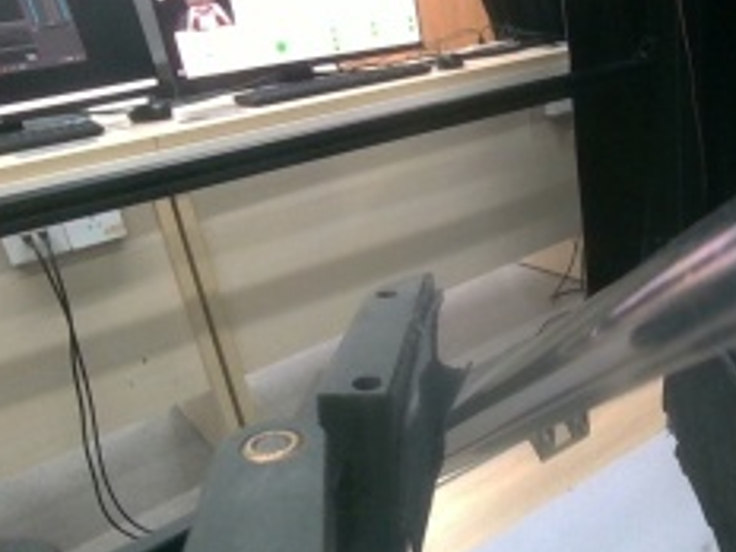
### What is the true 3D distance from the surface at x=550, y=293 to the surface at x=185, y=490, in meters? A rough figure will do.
1.13 m

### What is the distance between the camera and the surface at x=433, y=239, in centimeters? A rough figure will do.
158 cm

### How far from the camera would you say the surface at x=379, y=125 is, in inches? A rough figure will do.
41 in

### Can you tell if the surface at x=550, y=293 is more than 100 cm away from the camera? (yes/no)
yes

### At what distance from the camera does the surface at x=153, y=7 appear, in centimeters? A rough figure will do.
151 cm

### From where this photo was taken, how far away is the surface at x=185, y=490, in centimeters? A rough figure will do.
152 cm

